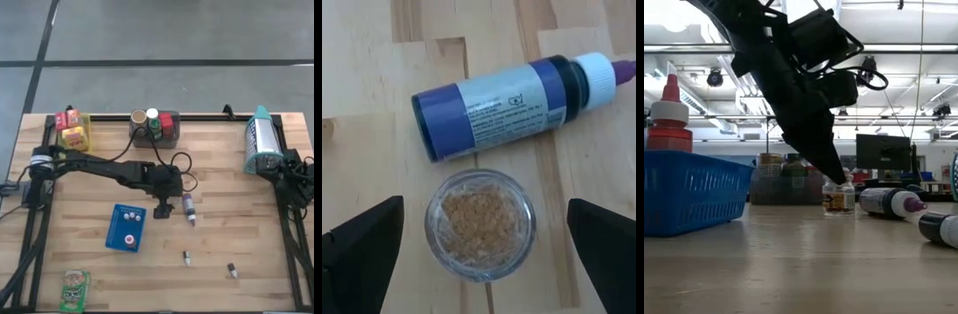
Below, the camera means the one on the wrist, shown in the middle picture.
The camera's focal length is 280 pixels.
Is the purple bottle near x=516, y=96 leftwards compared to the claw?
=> no
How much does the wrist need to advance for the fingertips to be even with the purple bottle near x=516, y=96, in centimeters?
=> 3.2 centimeters
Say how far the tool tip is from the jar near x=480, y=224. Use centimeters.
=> 1.9 centimeters
